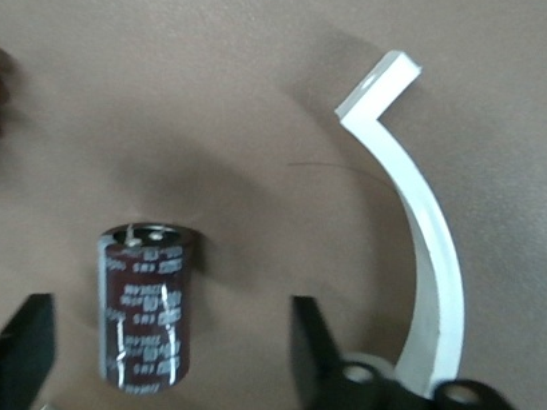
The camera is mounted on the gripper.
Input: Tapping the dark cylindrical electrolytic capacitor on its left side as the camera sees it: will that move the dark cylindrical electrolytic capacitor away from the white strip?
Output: No
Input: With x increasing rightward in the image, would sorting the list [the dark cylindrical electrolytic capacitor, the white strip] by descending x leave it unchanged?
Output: No
